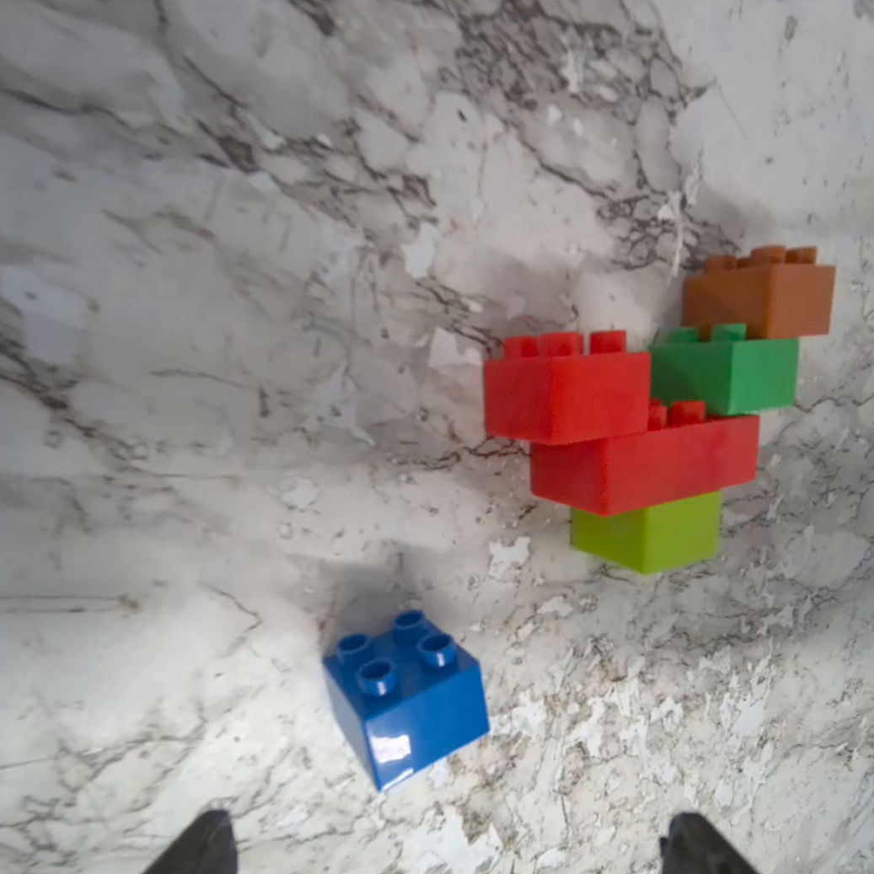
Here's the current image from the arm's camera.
If you packed items into a bag while scanning the picture left to right, would the lime green brick seen at (660, 537) go in after the blue brick seen at (401, 678)?

Yes

To avoid crossing, the arm entering from the image's left edge should take which object, the lime green brick seen at (660, 537) or the blue brick seen at (401, 678)?

The blue brick

